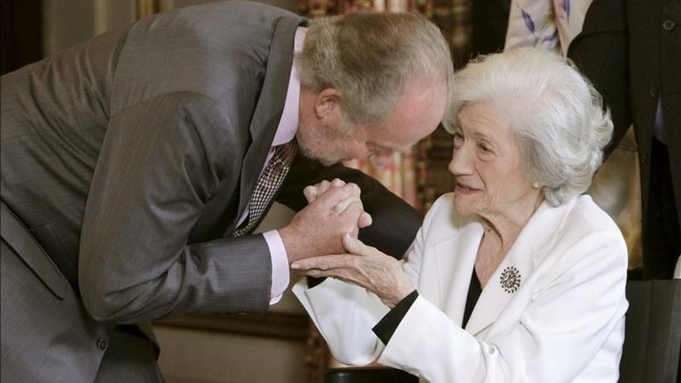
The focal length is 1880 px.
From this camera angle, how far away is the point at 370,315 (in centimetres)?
442

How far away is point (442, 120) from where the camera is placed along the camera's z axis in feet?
14.4

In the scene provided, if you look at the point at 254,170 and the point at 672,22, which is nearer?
the point at 254,170

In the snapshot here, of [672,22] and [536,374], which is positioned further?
[672,22]

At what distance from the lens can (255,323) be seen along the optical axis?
8.21m

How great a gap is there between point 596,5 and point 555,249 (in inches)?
52.4

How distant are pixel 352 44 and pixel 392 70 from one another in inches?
3.6

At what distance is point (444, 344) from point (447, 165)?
10.1 ft

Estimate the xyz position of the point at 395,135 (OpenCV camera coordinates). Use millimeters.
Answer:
(108, -110, 3686)

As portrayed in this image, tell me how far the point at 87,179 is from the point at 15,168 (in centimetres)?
15

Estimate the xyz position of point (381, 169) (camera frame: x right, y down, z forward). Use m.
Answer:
(0.15, -0.08, 6.72)

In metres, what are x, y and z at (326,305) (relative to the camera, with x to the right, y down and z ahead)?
(-0.03, 0.27, 4.37)

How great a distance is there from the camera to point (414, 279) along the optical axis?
4.60 metres

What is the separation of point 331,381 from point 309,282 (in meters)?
0.26

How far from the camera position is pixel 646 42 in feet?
16.2

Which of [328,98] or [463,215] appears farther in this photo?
[463,215]

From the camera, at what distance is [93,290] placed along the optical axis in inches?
137

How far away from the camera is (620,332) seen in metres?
4.03

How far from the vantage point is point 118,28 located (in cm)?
386

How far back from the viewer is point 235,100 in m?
3.49

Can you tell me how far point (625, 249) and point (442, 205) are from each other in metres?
0.80
